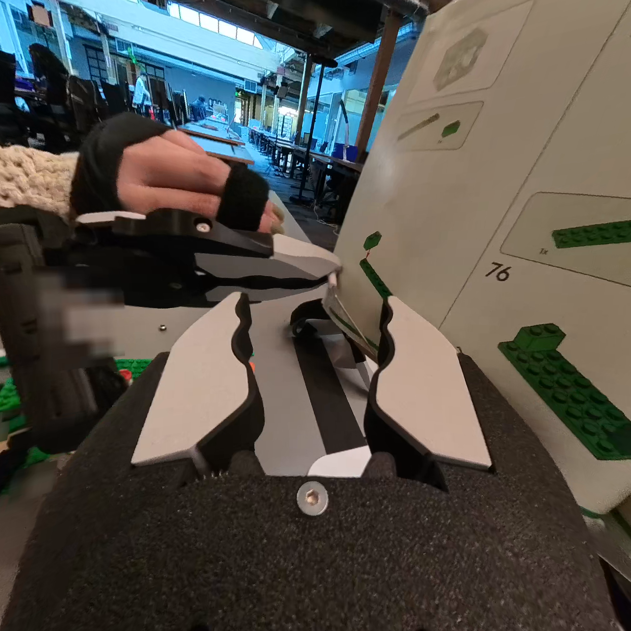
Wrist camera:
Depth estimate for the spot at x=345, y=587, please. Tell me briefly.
Approximately 0.04 metres.

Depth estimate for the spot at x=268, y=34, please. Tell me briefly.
Approximately 4.87 metres.

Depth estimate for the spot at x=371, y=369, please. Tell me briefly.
Approximately 0.33 metres.

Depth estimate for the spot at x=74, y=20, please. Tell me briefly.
Approximately 4.83 metres.

